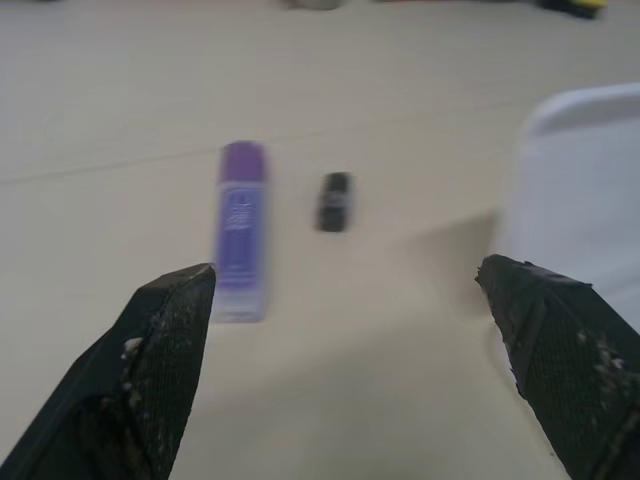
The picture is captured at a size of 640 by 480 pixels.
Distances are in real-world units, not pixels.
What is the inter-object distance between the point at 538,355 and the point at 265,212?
0.163 meters

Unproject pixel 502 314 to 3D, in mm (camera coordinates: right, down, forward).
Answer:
(42, 17, 91)

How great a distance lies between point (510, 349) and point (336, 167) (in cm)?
17.4

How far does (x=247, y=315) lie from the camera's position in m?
0.173

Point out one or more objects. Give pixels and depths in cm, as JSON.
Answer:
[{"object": "small dark cylinder", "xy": [336, 200], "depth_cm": 21.6}]

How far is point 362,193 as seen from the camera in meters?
0.232

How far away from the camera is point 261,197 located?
216 mm

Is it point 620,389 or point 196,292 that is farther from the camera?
point 196,292

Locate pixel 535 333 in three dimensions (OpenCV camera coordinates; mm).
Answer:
(43, 18, 77)

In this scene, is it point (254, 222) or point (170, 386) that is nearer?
point (170, 386)

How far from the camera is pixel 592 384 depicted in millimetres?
63

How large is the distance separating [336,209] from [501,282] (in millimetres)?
129

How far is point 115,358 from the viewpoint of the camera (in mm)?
60

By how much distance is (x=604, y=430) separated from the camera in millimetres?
61

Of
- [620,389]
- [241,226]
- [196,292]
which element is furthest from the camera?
[241,226]

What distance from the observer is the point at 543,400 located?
0.246ft

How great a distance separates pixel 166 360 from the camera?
6.9cm
